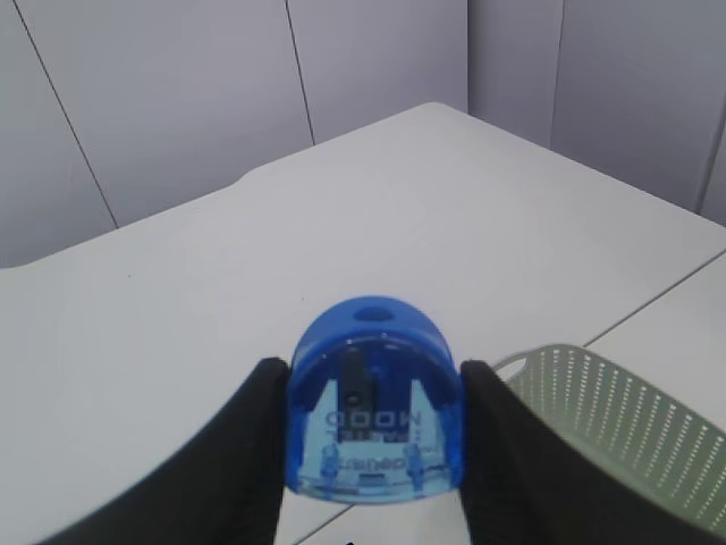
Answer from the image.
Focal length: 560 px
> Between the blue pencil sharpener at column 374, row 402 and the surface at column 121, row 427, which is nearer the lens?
The blue pencil sharpener at column 374, row 402 is the nearer one.
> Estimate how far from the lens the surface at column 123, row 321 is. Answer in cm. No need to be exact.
I'd estimate 68 cm.
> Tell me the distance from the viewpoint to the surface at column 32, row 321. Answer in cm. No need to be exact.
70 cm from the camera.
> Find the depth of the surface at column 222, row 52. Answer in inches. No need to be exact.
Around 32 in.
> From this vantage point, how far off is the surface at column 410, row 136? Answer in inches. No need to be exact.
Estimated at 39 in.
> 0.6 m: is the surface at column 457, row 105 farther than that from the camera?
yes
